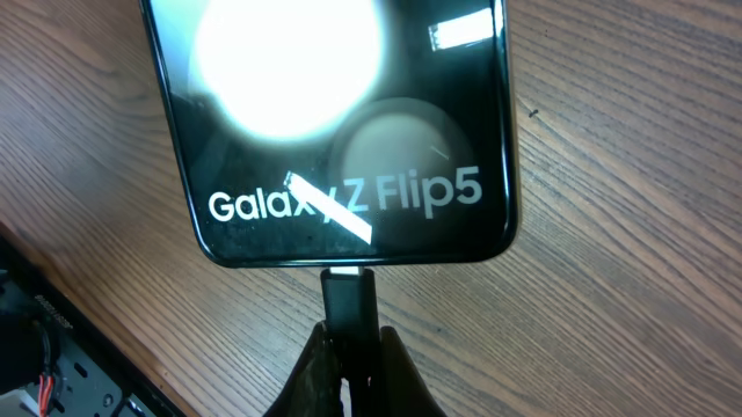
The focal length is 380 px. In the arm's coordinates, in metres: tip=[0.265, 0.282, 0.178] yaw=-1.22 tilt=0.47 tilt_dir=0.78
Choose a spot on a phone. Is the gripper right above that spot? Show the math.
Phone: pixel (339, 97)
Going straight down, the gripper lands at: (366, 344)
Offset right in the picture ≈ 0.001 m
Offset up in the picture ≈ 0.055 m
Picture right, in the arm's axes = (cos(yaw), sin(yaw)) = (cos(-1.22), sin(-1.22)) = (0.344, -0.939)
Picture up, in the arm's axes = (-sin(yaw), cos(yaw)) = (0.939, 0.344)
Move = offset right × picture right + offset up × picture up = 0.001 × (0.344, -0.939) + 0.055 × (0.939, 0.344) = (0.052, 0.018) m
Goal = tip + move = (0.265, 0.282) + (0.052, 0.018) = (0.317, 0.300) m
Length of the move = √(0.052² + 0.018²) = 0.055 m
Lined up (within 0.02 m)? 0.055 ≥ 0.02, so no
